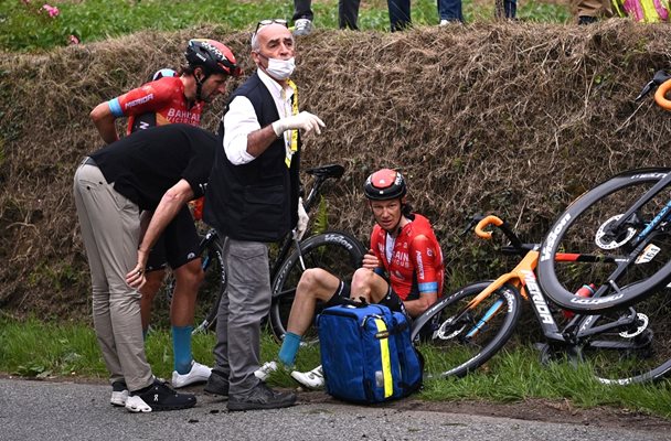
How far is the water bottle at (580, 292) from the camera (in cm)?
1470.3
